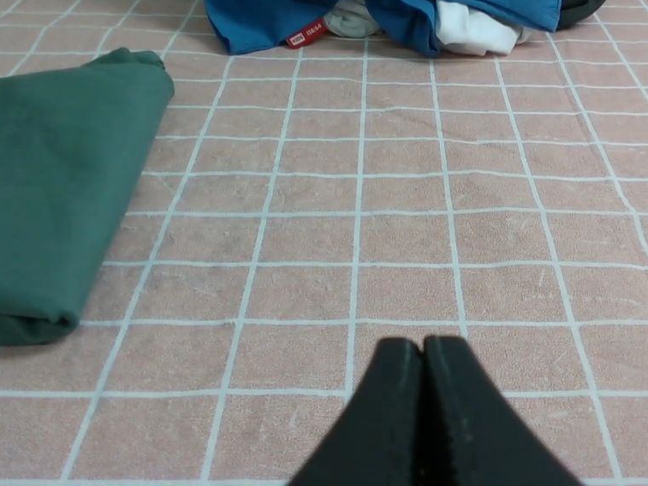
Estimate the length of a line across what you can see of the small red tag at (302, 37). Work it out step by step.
True size ≈ 3.3 cm
Opposite edges: (289, 46), (324, 24)
Size in pixels = √((324 - 289)² + (46 - 24)²) = 41 px
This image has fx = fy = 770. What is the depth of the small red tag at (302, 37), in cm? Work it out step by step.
Depth = focal length · true size / size in pixels = 770 · 3.3 / 41 = 62.0 cm
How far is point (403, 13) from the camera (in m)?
0.563
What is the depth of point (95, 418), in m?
0.292
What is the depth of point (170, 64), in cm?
55.4
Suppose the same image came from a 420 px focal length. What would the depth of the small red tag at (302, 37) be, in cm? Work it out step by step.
Depth = focal length · true size / size in pixels = 420 · 3.3 / 41 = 33.8 cm
